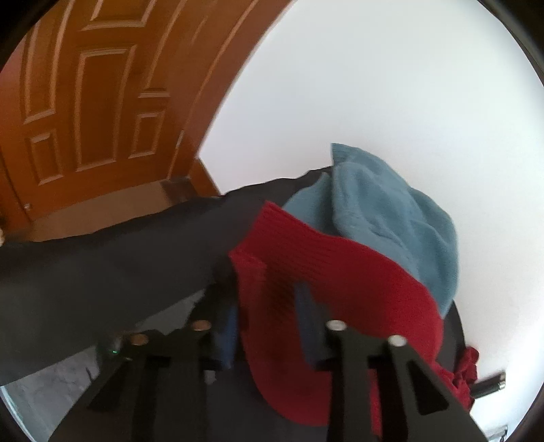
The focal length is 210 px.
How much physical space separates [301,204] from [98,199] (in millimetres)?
996

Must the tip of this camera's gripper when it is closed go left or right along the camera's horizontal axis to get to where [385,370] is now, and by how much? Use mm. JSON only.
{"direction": "right", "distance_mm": 44}

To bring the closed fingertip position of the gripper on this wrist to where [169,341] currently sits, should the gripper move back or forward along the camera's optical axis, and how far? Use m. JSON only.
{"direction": "back", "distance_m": 0.068}

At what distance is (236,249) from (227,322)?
71 millimetres

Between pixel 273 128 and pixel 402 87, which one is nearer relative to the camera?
pixel 402 87

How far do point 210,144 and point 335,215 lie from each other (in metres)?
0.88

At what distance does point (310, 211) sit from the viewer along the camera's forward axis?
0.21m

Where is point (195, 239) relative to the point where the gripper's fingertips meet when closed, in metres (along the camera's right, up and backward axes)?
(-0.048, 0.029, -0.001)

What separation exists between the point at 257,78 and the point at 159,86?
1.157 feet

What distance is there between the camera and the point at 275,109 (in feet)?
2.00

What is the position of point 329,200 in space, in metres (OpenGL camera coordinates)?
(0.067, 0.034, -0.224)

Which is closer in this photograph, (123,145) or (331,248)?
(331,248)

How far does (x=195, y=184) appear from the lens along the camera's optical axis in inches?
42.46

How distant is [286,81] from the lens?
539 millimetres

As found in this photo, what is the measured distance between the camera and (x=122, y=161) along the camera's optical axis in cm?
70.2

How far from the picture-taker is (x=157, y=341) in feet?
0.20

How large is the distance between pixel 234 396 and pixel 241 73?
89.8cm

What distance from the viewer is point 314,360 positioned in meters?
0.07

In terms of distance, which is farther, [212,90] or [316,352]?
[212,90]

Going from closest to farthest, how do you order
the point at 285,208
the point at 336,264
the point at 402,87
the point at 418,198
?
1. the point at 336,264
2. the point at 285,208
3. the point at 418,198
4. the point at 402,87

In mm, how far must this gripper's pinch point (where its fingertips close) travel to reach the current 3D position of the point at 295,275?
19

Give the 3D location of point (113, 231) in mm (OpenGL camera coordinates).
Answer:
(-97, 0, -104)

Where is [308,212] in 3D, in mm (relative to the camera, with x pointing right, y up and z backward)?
(40, 19, -206)

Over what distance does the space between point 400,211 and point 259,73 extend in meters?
0.68

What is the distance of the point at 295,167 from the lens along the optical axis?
25.43 inches

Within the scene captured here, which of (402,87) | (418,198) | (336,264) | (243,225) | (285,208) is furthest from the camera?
(402,87)

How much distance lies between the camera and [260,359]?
0.11 metres
